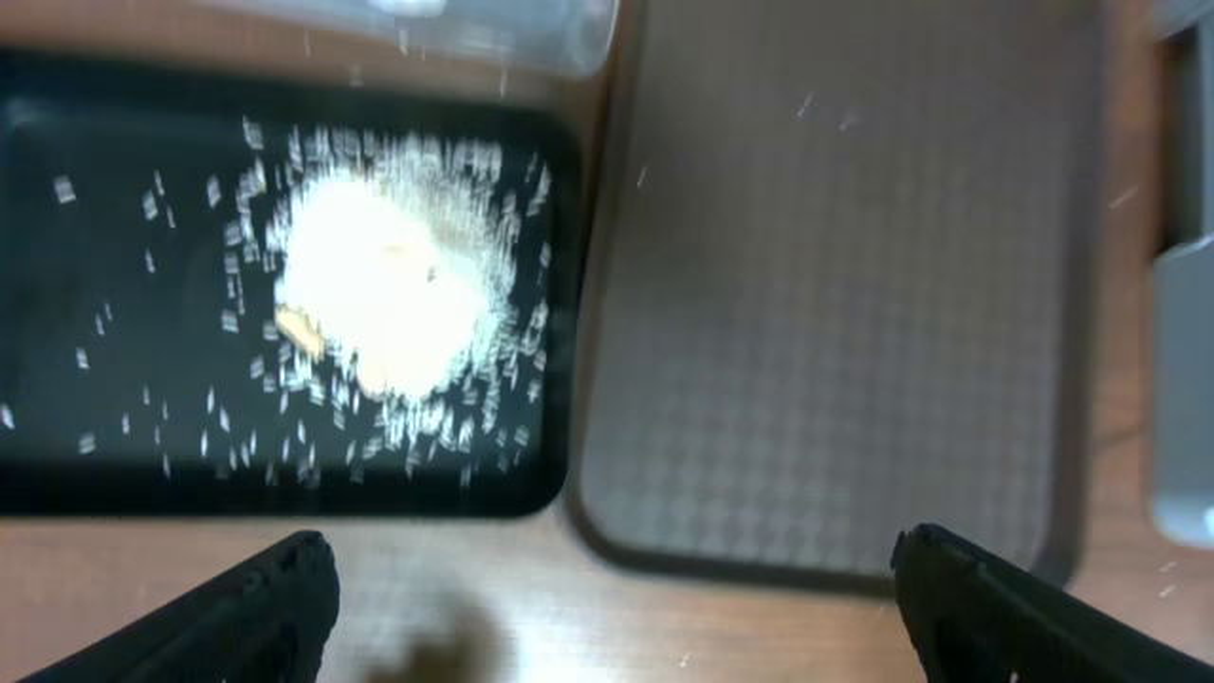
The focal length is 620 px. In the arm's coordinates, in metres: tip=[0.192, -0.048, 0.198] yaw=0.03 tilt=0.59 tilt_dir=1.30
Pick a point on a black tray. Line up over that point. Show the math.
Black tray: pixel (107, 124)
Going straight down, the gripper lands at: (524, 453)
Offset right in the picture ≈ -0.195 m
Offset up in the picture ≈ 0.149 m
Picture right, in the arm's axes = (cos(yaw), sin(yaw)) = (cos(0.03), sin(0.03)) = (1.000, 0.030)
Picture up, in the arm's axes = (-sin(yaw), cos(yaw)) = (-0.030, 1.000)
Move = offset right × picture right + offset up × picture up = -0.195 × (1.000, 0.030) + 0.149 × (-0.030, 1.000) = (-0.199, 0.143) m
Goal = tip + move = (0.192, -0.048) + (-0.199, 0.143) = (-0.007, 0.095) m
Distance to move = √((-0.199)² + 0.143²) = 0.245 m
Lined up before moving (within 0.02 m)? 0.245 ≥ 0.02, so no
